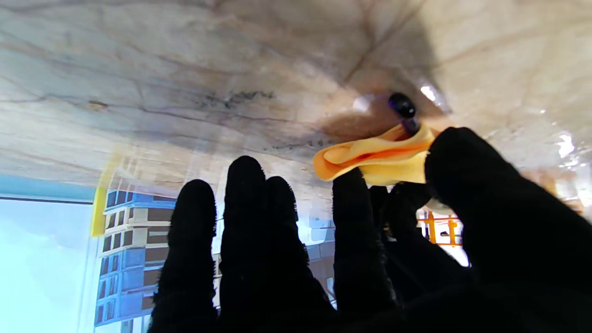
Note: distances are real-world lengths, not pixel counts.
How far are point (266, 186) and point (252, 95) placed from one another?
0.039m

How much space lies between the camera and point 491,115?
9.8 cm

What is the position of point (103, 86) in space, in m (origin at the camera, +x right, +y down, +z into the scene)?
(-0.071, -0.029, 0.092)

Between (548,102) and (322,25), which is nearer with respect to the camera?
(322,25)

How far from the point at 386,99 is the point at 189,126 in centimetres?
9.1

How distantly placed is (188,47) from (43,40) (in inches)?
1.63

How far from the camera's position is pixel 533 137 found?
116 mm

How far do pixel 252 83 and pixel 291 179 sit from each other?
146 mm

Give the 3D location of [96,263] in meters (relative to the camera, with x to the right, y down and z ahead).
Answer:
(-0.258, 0.126, 0.324)

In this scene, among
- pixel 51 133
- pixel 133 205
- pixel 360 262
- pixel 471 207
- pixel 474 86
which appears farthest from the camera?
pixel 133 205

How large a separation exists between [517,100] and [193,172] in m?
0.214

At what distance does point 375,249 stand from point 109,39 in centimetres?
11.6

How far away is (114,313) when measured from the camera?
32.1cm

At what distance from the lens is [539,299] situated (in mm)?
43

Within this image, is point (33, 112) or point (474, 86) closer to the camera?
point (474, 86)

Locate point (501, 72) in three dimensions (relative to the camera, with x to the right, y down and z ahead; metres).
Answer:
(0.061, -0.028, 0.074)

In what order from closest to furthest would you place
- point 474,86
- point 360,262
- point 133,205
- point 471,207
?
point 471,207, point 474,86, point 360,262, point 133,205

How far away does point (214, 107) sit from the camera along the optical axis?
4.08 inches

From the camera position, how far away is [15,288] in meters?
0.268

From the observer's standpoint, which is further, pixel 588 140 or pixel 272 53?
pixel 588 140

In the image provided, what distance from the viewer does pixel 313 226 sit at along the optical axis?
26.18 inches

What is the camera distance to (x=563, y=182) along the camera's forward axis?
0.191m

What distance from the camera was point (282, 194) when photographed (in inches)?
4.39
